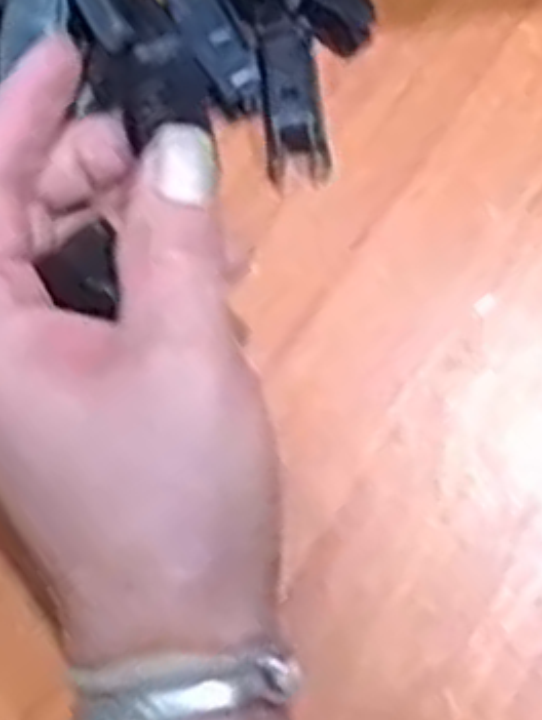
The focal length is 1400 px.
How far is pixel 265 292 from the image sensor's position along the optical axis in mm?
404

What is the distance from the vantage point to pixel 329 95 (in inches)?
16.27

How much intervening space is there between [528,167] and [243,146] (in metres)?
0.085

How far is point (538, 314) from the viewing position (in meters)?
0.391

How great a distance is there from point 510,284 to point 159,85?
0.123 m

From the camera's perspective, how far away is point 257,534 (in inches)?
12.33

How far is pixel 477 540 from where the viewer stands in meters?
0.379

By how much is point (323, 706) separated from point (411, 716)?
2.3cm

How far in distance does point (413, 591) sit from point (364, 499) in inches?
1.08

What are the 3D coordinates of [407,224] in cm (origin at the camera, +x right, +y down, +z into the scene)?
(4.0, -3.9, 40.3)

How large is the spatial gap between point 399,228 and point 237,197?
49mm

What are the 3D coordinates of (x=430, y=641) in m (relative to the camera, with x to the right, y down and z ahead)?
(0.042, 0.073, 0.376)

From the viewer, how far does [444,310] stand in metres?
0.396

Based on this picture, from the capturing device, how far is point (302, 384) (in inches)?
15.66

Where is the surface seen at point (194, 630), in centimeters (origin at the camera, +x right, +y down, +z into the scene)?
(-1.6, 5.6, 30.8)

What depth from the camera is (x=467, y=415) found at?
1.271ft

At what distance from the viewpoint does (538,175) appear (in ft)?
1.317
